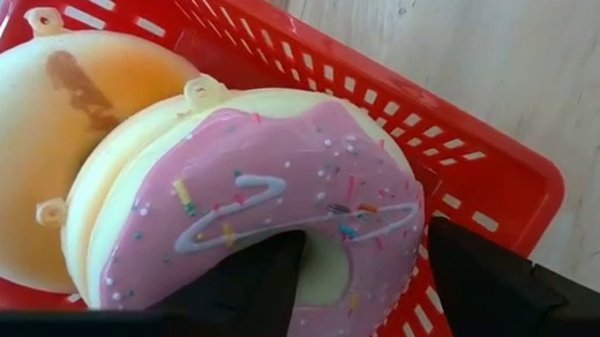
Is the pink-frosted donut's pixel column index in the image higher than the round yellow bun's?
Yes
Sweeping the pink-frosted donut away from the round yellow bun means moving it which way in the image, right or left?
Right
